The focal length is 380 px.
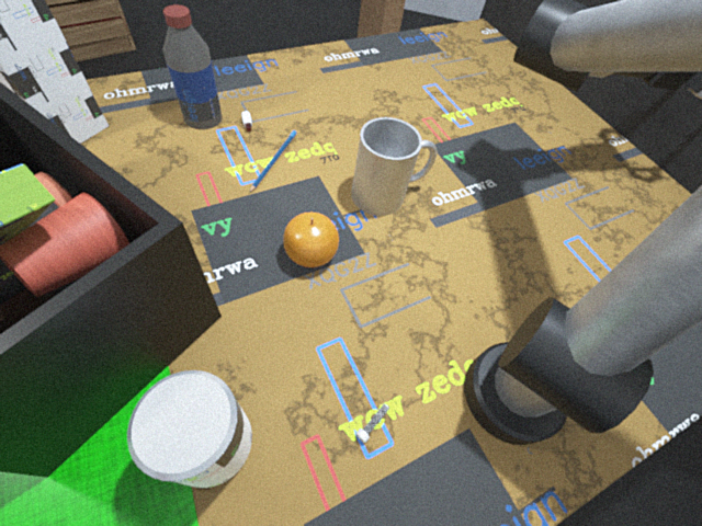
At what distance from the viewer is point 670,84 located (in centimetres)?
50.7

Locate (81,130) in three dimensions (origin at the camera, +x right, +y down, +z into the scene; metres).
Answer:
(-0.381, -0.187, 0.544)

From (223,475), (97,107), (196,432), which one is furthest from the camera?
(97,107)

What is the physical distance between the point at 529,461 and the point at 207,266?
0.412 meters

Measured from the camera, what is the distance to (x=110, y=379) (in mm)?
329

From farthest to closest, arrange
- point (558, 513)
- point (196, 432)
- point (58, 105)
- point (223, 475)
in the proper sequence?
point (58, 105), point (558, 513), point (223, 475), point (196, 432)

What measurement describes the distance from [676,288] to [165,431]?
1.125 feet

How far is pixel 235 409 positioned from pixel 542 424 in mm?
290

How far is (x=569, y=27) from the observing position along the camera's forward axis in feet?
1.291

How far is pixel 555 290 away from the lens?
1.650 ft

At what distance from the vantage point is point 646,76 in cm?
49.4

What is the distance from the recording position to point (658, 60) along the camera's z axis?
294mm

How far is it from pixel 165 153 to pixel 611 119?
0.774m

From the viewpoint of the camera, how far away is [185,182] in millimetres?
534

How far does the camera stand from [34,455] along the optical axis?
11.98 inches

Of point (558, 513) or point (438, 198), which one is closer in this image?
point (558, 513)

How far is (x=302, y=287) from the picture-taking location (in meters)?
0.466

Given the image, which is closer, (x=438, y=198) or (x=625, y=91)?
(x=438, y=198)

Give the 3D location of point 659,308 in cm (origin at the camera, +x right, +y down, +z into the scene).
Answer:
(19.4, 2.9, 24.2)

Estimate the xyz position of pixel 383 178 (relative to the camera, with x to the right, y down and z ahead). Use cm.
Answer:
(4.0, -10.6, 47.8)

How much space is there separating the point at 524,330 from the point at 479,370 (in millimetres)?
80

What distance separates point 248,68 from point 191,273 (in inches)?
19.94
